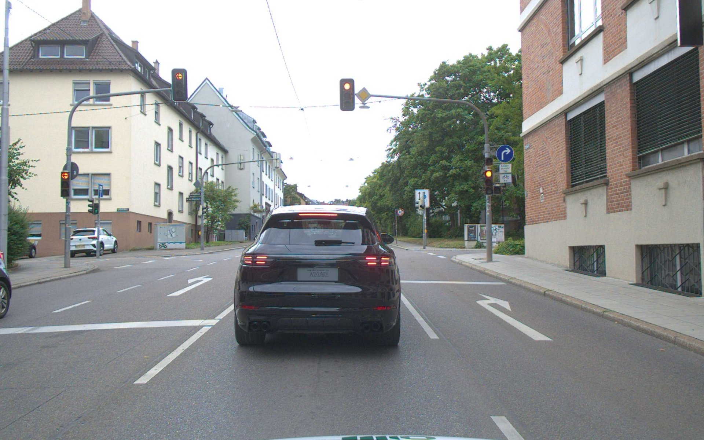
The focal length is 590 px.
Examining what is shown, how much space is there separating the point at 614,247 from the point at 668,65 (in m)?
4.25

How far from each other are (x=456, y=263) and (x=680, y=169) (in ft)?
34.5

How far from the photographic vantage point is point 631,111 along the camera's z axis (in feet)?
44.2

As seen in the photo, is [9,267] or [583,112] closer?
[9,267]

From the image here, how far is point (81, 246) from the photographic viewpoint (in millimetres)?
33043

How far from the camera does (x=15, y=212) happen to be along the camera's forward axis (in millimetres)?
18842

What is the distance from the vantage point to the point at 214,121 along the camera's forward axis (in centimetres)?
6959

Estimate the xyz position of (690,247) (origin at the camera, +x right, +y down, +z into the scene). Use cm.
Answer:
(642, 57, 1143)

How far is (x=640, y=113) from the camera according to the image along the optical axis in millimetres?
13296

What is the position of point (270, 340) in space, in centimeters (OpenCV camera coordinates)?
(-106, 143, 712)

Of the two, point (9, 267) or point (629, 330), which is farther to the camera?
point (9, 267)

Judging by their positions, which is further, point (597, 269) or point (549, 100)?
point (549, 100)

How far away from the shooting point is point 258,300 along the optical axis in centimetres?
646

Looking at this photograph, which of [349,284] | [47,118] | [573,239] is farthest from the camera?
[47,118]

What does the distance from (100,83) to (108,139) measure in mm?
4491

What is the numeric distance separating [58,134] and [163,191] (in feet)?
28.9

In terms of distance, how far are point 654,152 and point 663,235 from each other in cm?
206

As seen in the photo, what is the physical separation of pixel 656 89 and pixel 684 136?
4.84 ft

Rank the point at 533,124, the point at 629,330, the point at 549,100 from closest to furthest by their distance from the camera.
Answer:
1. the point at 629,330
2. the point at 549,100
3. the point at 533,124

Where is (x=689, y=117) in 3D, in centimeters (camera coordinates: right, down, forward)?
(645, -184, 1149)

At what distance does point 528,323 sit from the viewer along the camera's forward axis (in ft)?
29.7

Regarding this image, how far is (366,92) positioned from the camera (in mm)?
20577

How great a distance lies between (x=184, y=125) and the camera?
167ft
